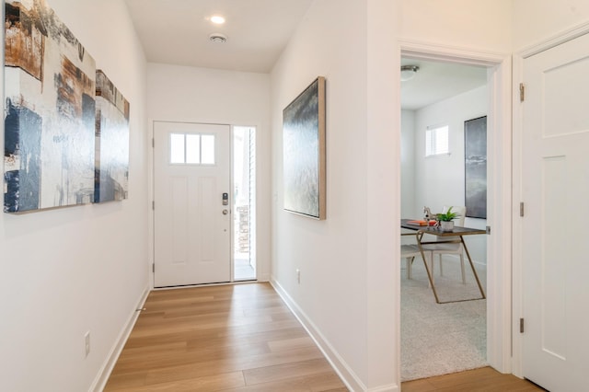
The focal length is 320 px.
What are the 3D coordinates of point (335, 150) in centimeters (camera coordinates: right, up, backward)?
(27, 31, -217)

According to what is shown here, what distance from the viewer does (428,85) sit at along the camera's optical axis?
4.61 meters

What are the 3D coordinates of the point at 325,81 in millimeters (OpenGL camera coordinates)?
(222, 824, -2328)

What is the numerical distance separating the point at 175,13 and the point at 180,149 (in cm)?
159

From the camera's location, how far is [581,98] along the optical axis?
1650 millimetres

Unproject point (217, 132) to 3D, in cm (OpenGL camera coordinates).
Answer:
(-96, 78, -403)

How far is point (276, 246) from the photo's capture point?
386 cm

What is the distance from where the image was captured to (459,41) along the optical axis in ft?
6.37

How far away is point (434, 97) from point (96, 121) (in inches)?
194

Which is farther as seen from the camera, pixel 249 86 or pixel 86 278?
pixel 249 86

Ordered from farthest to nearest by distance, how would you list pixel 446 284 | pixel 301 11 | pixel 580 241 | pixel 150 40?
pixel 446 284 > pixel 150 40 > pixel 301 11 > pixel 580 241

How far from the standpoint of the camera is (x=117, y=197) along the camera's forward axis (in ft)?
7.35

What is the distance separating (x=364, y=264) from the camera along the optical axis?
176 centimetres

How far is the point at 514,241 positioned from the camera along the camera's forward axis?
2002 millimetres

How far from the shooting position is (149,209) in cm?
379

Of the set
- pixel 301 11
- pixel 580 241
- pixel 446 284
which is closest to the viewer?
pixel 580 241

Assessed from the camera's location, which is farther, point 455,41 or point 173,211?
point 173,211

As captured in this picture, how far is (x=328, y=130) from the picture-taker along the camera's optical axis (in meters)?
2.29

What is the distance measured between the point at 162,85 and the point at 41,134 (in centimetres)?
295

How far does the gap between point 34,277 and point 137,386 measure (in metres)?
1.11

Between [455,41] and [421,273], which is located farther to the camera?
[421,273]

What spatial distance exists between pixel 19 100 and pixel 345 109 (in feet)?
5.12

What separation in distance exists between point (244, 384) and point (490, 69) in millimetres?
2508
